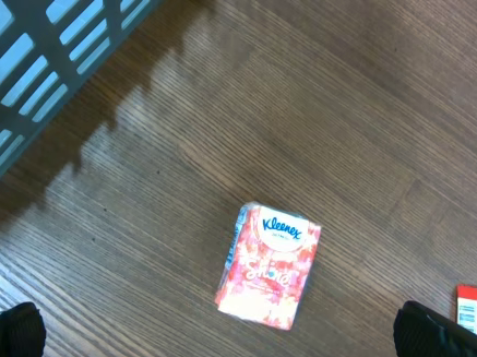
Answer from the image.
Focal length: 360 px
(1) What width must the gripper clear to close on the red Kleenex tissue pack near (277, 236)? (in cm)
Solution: It measures about 5.4 cm.
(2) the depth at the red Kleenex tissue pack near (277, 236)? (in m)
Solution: Looks like 0.236 m.
